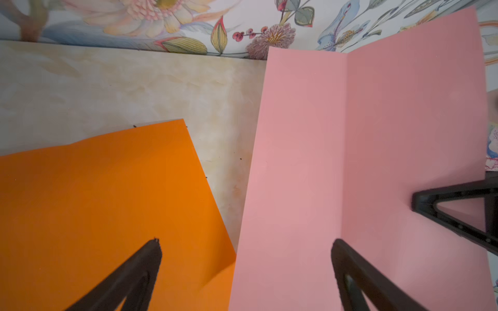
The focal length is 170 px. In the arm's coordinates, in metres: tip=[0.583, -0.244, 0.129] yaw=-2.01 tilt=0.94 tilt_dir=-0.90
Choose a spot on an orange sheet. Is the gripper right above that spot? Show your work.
Orange sheet: pixel (113, 190)
Going straight down, the gripper lands at: (192, 235)
Offset right in the picture ≈ -0.076 m
Offset up in the picture ≈ 0.038 m
Picture right, in the arm's axes = (cos(yaw), sin(yaw)) = (cos(-2.01), sin(-2.01)) = (-0.425, -0.905)
Picture up, in the arm's axes = (-sin(yaw), cos(yaw)) = (0.905, -0.425)
Move = offset right · picture right + offset up · picture up = -0.076 · (-0.425, -0.905) + 0.038 · (0.905, -0.425) = (0.067, 0.053) m
Target = tip + move = (0.583, -0.244) + (0.067, 0.053) = (0.650, -0.191) m
Length of the move = √(0.067² + 0.053²) = 0.085 m
Lined up (within 0.02 m)? 0.085 ≥ 0.02, so no
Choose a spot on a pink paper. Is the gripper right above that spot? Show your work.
Pink paper: pixel (372, 120)
Going straight down, the gripper lands at: (192, 235)
Offset right in the picture ≈ 0.146 m
Offset up in the picture ≈ 0.106 m
Picture right, in the arm's axes = (cos(yaw), sin(yaw)) = (cos(-2.01), sin(-2.01)) = (-0.425, -0.905)
Picture up, in the arm's axes = (-sin(yaw), cos(yaw)) = (0.905, -0.425)
Move = offset right · picture right + offset up · picture up = 0.146 · (-0.425, -0.905) + 0.106 · (0.905, -0.425) = (0.034, -0.177) m
Target = tip + move = (0.583, -0.244) + (0.034, -0.177) = (0.617, -0.421) m
Length of the move = √(0.034² + (-0.177)²) = 0.180 m
Lined up (within 0.02 m)? 0.180 ≥ 0.02, so no
